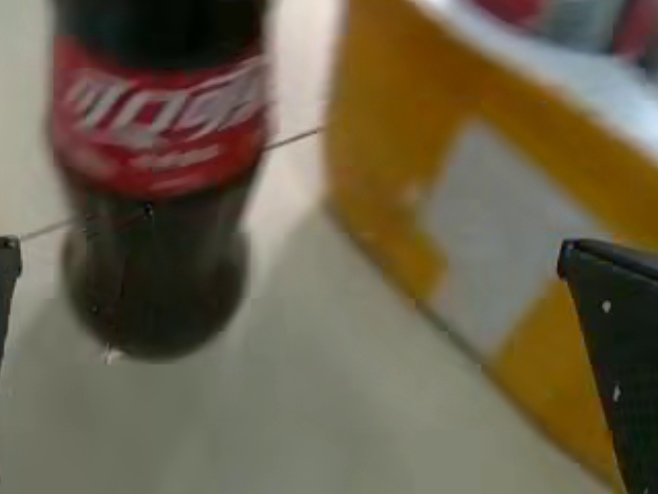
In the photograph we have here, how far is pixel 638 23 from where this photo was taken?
0.211 m

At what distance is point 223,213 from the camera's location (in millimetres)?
204

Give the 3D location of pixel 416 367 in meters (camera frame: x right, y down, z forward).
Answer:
(0.027, 0.038, 0.268)

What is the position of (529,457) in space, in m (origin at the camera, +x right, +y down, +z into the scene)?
(0.059, 0.063, 0.256)

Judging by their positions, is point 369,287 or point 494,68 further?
point 369,287

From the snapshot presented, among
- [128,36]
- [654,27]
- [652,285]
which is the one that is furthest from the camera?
[654,27]

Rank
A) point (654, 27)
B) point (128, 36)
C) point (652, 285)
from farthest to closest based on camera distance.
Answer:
point (654, 27), point (128, 36), point (652, 285)

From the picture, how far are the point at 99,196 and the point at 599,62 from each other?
0.123 metres

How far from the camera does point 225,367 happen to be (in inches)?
10.12

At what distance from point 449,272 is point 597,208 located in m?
0.066

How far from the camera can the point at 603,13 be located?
7.89 inches

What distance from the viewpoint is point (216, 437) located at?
0.242 meters

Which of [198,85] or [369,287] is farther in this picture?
[369,287]

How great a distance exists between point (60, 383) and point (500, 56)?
15.7cm

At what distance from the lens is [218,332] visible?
0.853ft

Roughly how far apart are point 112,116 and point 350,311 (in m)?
0.129

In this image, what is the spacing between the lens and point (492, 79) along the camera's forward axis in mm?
192

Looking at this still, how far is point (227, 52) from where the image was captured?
0.549 feet

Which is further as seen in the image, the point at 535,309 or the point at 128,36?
the point at 535,309

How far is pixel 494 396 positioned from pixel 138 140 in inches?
5.84

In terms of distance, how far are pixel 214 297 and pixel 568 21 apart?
122 mm

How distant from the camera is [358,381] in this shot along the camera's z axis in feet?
0.860

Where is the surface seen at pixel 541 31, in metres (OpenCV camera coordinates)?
(0.051, -0.052, 0.201)
